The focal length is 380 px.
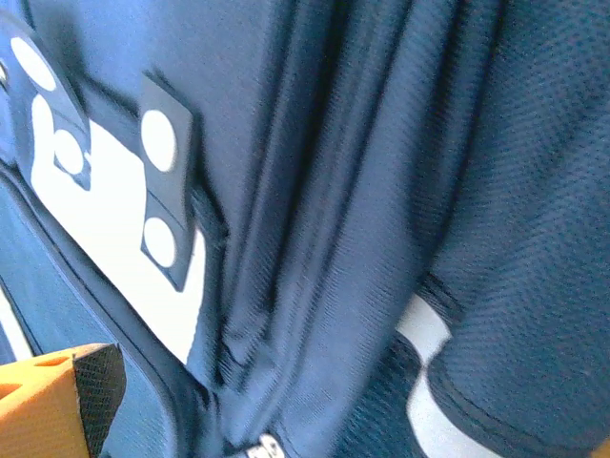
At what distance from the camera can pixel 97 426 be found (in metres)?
0.085

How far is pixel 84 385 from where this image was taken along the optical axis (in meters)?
0.080

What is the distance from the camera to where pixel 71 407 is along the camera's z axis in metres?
0.076

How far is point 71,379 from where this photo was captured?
0.076 metres

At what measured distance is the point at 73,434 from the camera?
0.253ft

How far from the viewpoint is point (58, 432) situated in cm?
7.3
